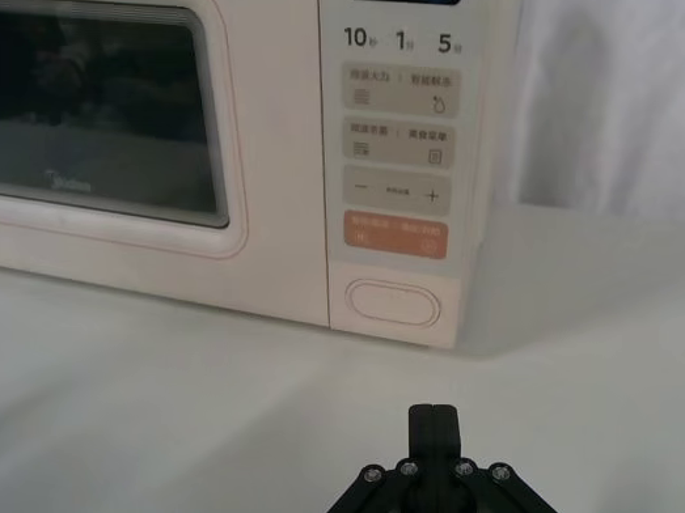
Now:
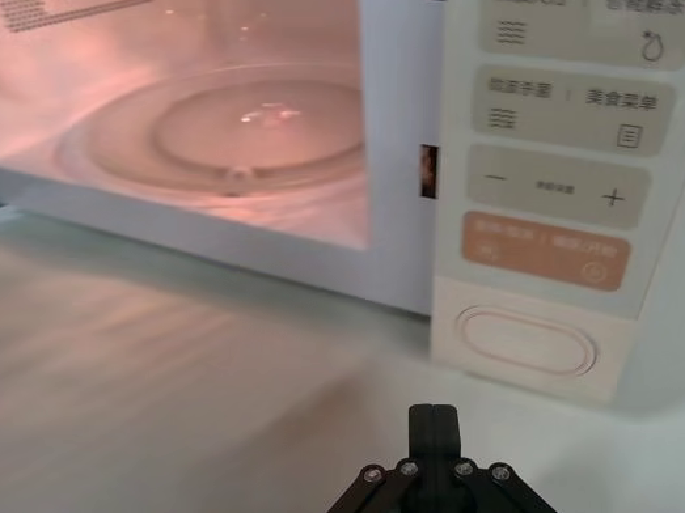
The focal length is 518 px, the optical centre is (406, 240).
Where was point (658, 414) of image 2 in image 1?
[493, 356]
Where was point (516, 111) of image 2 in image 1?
[369, 144]
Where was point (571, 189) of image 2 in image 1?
[407, 191]
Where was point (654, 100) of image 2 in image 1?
[445, 135]
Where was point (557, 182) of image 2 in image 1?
[398, 187]
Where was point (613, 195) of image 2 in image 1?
[432, 194]
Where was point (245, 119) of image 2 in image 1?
hidden
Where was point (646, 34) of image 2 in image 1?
[434, 98]
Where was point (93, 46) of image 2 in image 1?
hidden
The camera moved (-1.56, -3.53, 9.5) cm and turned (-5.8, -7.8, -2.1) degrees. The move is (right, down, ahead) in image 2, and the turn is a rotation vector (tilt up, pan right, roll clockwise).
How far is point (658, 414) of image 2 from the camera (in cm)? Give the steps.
In image 1: (493, 356)
Lens distortion: small
Corrected for the turn = (493, 356) rotated by (5.8, 7.8, 2.1) degrees = (562, 309)
Disparity in y = 309 - 414 = -105 px
Pixels from centre = 309 - 240 = 69 px
Depth = (focal length * move down - pixels from centre * move ahead) / disparity = (518 * (-3.53) - 69 * 9.5) / (-105) = (-1828.54 - 655.5) / (-105) = -2484.04 / (-105) = 23.7 cm
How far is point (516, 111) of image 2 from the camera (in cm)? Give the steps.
In image 1: (369, 144)
Lens distortion: small
Corrected for the turn = (369, 144) rotated by (5.8, 7.8, 2.1) degrees = (444, 88)
Disparity in x = 444 - 516 = -72 px
Pixels from centre = 444 - 406 = 38 px
Depth = (focal length * move right - pixels from centre * move ahead) / disparity = (518 * (-1.56) - 38 * 9.5) / (-72) = (-808.08 - 361) / (-72) = -1169.08 / (-72) = 16.2 cm
